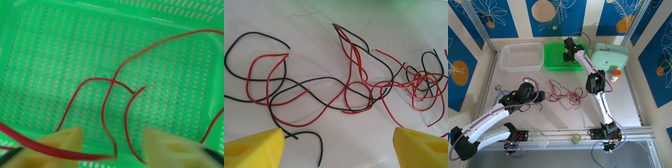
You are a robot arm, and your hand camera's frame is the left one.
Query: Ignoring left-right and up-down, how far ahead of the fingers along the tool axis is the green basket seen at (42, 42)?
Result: about 4.9 inches
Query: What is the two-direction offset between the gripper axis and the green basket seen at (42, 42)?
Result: left 3.9 inches, then up 1.5 inches
